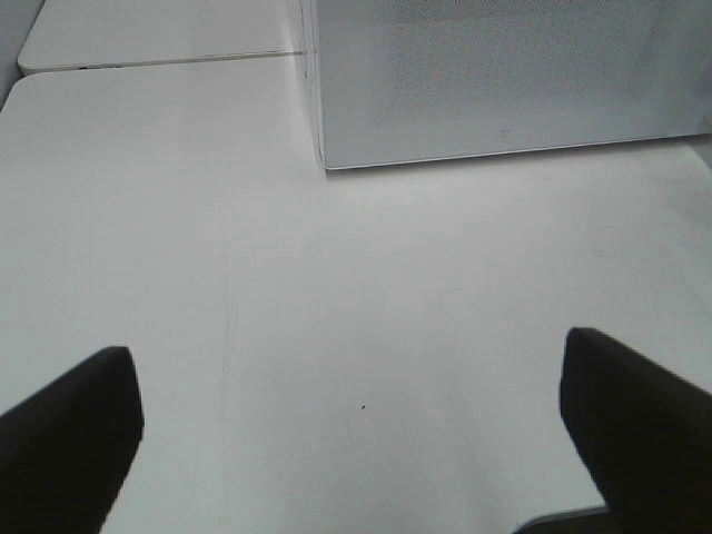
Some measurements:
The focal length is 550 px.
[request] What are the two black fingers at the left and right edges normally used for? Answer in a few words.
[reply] Gripping and holding objects
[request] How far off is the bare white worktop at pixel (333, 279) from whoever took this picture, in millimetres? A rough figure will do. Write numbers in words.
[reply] Four hundred fifty-five millimetres.
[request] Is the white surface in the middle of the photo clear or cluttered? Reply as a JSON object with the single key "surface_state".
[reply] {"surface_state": "clear"}
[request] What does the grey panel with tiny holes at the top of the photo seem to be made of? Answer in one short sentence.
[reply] It seems to be made of metal.
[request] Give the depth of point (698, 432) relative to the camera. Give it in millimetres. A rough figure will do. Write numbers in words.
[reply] Seventy-nine millimetres.
